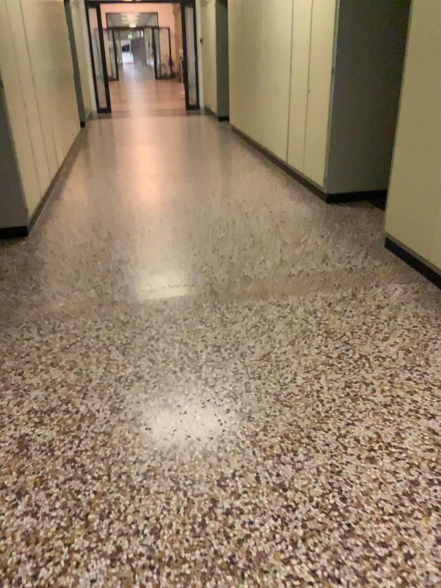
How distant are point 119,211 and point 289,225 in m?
1.59

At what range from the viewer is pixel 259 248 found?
12.1 ft

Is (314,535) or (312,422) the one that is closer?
(314,535)

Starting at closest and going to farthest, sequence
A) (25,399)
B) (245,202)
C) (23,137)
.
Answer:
(25,399) < (23,137) < (245,202)

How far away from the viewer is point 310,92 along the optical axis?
4.76 metres

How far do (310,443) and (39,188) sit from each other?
150 inches

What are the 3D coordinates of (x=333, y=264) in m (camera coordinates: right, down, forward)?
(0.78, -0.16, 3.39)

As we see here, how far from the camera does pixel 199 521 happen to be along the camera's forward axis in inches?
61.9

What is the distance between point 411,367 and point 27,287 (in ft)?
7.66

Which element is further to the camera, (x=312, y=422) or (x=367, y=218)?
(x=367, y=218)

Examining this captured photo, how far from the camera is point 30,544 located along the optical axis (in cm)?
151

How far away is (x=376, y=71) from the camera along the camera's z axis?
13.9 ft

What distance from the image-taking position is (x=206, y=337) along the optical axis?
258 cm

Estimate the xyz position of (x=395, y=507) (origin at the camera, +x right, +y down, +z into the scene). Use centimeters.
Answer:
(57, 72, 160)

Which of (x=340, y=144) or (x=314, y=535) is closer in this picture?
(x=314, y=535)

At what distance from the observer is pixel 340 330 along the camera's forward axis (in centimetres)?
260

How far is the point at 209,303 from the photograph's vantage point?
2922mm

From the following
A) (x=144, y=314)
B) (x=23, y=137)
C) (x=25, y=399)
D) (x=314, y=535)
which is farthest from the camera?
(x=23, y=137)

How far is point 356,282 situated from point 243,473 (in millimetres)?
1719

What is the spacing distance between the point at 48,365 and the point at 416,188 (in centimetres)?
239

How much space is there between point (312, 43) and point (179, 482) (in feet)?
14.2

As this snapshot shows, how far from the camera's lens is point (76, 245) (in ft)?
12.6

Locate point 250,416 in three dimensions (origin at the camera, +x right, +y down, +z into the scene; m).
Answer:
(0.13, 0.53, 2.03)
